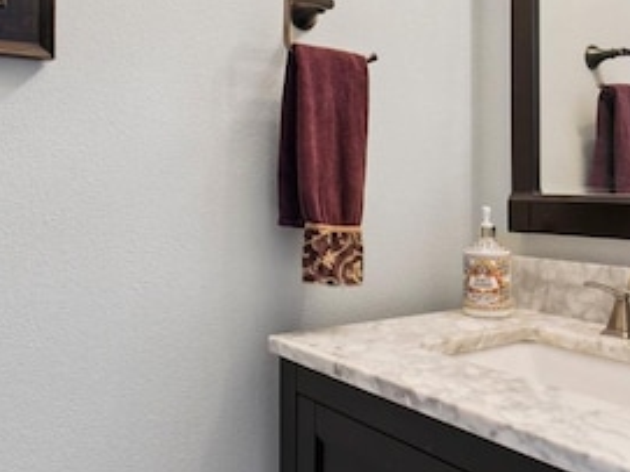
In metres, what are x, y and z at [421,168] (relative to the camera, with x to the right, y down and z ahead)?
(0.22, -0.14, 1.52)

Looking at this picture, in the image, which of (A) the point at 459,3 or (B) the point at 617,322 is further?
(A) the point at 459,3

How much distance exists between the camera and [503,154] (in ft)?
5.08

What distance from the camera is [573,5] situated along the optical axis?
1.40 meters

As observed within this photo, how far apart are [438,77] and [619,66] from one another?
1.16 ft

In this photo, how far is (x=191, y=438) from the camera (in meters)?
1.25

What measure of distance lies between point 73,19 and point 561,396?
2.89 ft

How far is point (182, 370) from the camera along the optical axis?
123 cm

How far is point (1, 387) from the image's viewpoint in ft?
3.47

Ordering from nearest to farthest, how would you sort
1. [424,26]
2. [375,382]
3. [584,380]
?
[375,382], [584,380], [424,26]

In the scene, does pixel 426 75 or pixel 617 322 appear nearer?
pixel 617 322

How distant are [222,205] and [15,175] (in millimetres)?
352

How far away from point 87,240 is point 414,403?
1.82 feet

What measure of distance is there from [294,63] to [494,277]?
574 mm

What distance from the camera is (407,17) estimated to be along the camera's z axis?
147cm

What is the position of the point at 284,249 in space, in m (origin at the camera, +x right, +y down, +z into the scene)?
(-0.06, 0.02, 1.33)

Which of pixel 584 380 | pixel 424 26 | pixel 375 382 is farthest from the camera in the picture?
pixel 424 26

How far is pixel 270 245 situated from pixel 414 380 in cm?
42

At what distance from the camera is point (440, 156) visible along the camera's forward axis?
1.55 meters

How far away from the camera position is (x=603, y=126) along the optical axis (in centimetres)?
137

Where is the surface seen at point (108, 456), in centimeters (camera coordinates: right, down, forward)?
(-33, 35, 116)

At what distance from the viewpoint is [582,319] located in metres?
1.41
